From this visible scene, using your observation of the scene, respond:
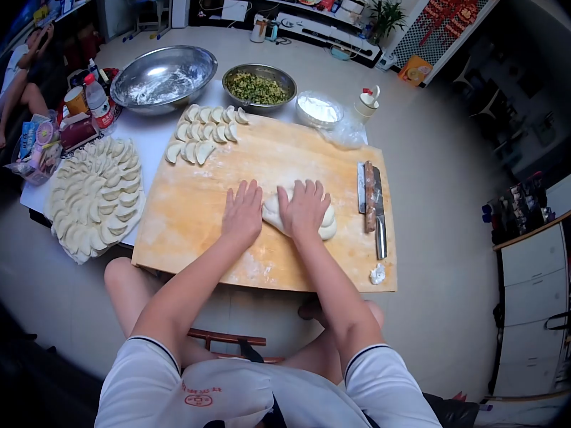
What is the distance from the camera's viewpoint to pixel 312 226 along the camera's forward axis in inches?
18.12

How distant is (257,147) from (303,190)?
21.4 centimetres

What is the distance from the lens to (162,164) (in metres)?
0.493

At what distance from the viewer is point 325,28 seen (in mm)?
1519

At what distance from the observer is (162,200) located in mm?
469

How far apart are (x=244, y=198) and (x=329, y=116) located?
1.523ft

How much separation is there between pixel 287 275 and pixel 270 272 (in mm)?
39

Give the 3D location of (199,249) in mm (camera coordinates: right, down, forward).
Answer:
(-188, 77, 450)

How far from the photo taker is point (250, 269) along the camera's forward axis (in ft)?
1.529

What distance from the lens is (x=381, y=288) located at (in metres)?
0.527

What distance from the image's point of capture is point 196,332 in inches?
28.63

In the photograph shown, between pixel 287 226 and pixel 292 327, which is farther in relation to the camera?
pixel 292 327

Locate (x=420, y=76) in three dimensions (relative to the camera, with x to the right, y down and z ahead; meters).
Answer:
(1.733, -1.771, 2.021)

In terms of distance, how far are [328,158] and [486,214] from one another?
2.319 meters

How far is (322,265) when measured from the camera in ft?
1.319

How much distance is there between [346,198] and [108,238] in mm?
652

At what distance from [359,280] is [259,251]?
0.262 meters

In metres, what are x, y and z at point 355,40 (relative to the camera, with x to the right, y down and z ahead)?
(0.693, -1.763, 1.615)

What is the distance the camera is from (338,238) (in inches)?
21.98
